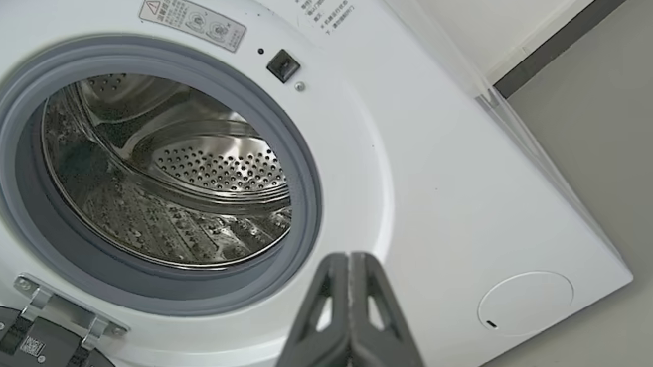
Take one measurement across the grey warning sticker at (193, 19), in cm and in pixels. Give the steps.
Actual span ≈ 8.0 cm
Endpoints: (144, 2), (241, 37)
Span in pixels = √((241 - 144)² + (37 - 2)²) = 103 px
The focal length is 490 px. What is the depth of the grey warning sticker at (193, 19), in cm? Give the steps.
Depth = focal length · actual span / span in pixels = 490 · 8.0 / 103 = 38.1 cm
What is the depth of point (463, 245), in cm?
52.7
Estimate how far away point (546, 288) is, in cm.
56.9
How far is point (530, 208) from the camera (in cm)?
49.8
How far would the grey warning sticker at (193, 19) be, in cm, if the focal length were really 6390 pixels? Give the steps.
Depth = focal length · actual span / span in pixels = 6390 · 8.0 / 103 = 496.3 cm
